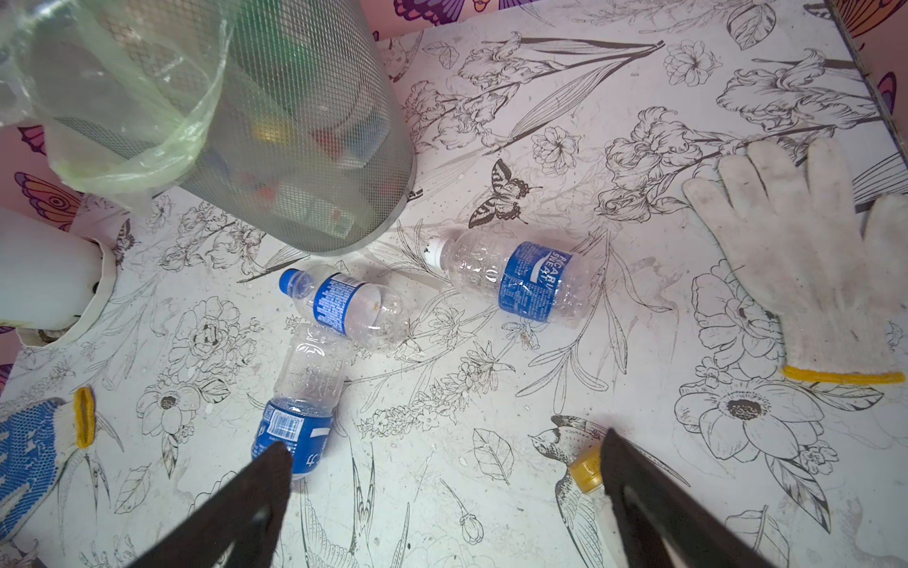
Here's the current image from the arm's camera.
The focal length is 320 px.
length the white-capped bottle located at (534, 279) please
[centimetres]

16.3cm, roughly.

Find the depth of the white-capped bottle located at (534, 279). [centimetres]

Roughly 27.3cm from the viewpoint.

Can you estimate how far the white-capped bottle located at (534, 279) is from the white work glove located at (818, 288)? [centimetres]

Somewhere around 23.7cm.

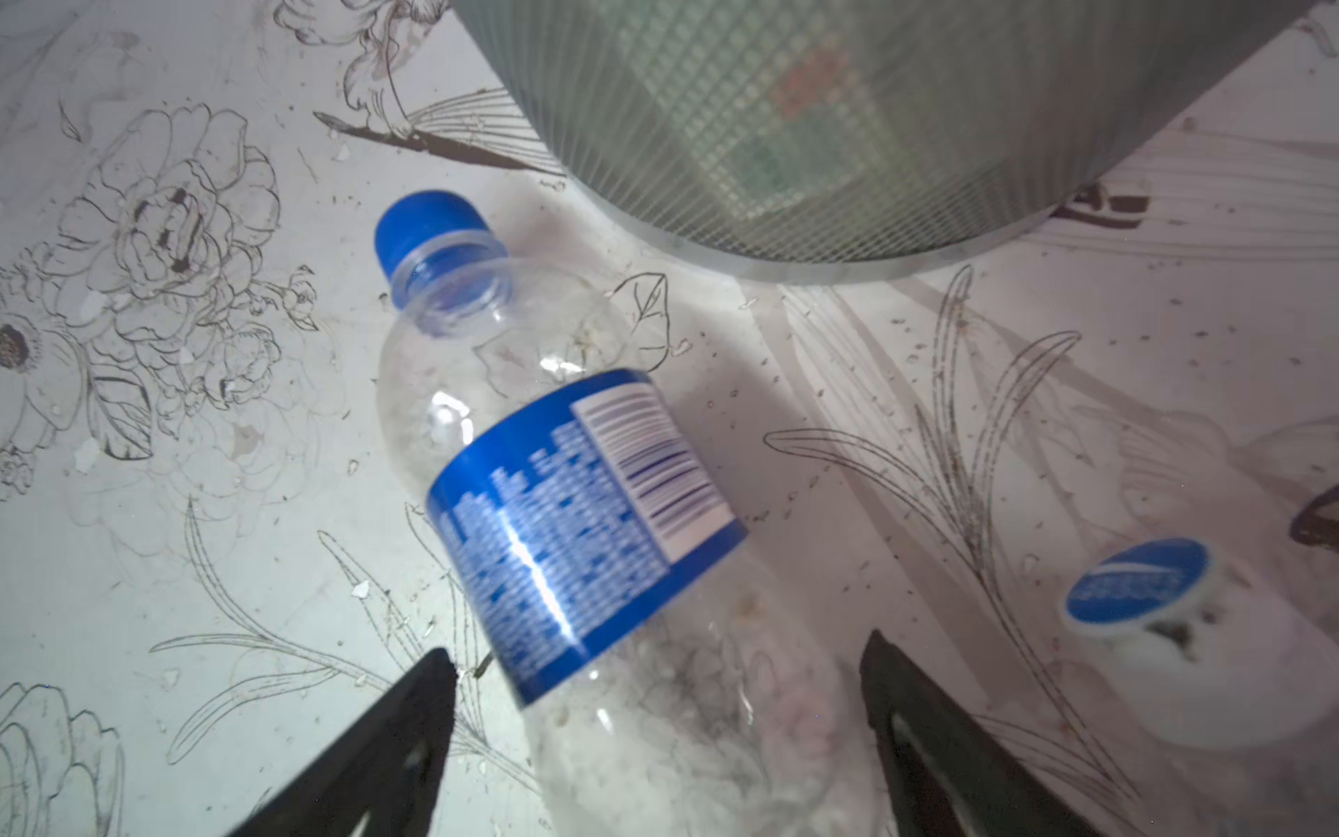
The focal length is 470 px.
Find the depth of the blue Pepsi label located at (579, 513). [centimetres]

Roughly 8.0cm from the viewpoint.

